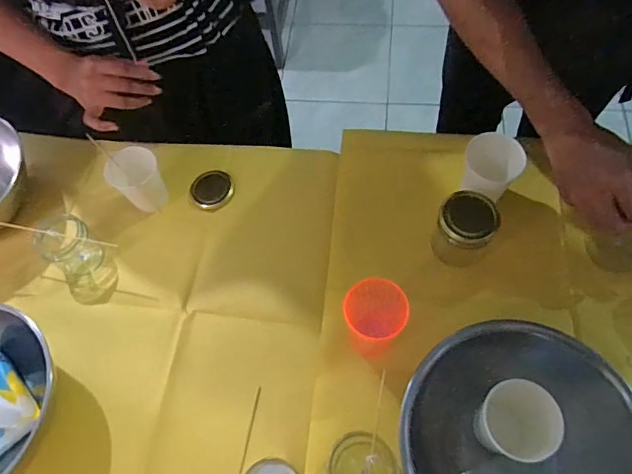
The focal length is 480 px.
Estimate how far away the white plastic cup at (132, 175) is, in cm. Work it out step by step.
Opposite edges: (110, 156), (166, 204)
Real size ≈ 11.2 cm
Size in the image = √((166 - 110)² + (204 - 156)²) = 74 px
Distance = focal length × real size / size in the image = 480 × 11.2 / 74 = 72.6 cm
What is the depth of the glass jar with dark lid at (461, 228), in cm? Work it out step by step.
Opposite edges: (464, 190), (464, 266)
Real size ≈ 9.7 cm
Size in the image = 266 - 190 = 76 px
Distance = focal length × real size / size in the image = 480 × 9.7 / 76 = 61.3 cm
